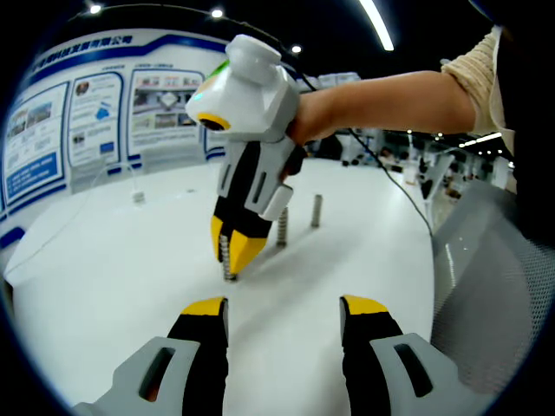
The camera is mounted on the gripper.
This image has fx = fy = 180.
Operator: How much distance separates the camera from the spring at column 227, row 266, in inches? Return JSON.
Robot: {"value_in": 7.0}
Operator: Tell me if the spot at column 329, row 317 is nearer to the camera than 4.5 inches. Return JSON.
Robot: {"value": false}
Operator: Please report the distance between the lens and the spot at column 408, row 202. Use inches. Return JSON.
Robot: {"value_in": 20.9}
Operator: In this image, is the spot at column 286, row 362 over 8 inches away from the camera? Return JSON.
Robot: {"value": false}
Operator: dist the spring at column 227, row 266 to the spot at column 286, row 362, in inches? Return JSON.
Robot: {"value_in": 4.4}
